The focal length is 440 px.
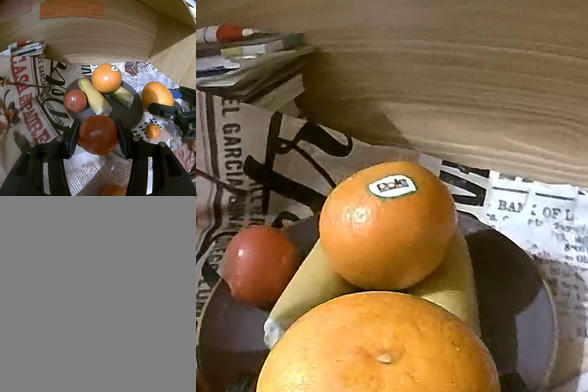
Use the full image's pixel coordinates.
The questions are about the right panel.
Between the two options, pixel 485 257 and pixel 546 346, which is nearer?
pixel 546 346

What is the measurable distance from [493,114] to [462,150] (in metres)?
0.043

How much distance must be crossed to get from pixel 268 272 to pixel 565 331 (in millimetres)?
171

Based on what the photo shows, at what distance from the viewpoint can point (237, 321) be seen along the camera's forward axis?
0.229 meters

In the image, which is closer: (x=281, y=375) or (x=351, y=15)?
(x=281, y=375)

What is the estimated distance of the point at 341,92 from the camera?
1.248ft

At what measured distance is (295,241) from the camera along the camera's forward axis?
284 millimetres

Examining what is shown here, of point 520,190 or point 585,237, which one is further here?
point 520,190

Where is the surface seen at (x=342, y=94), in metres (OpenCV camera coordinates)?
(-0.043, -0.091, 0.381)

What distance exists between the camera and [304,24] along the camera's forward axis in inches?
14.10

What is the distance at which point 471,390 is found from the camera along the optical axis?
0.285 ft

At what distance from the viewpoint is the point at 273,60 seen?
316 millimetres

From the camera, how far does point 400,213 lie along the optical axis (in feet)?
0.613

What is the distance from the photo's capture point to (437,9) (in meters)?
0.311

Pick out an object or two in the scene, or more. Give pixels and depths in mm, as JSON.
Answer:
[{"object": "plate", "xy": [522, 287], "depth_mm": 236}]

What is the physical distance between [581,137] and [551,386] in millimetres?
196

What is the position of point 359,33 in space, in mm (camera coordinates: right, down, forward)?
(-25, -136, 345)
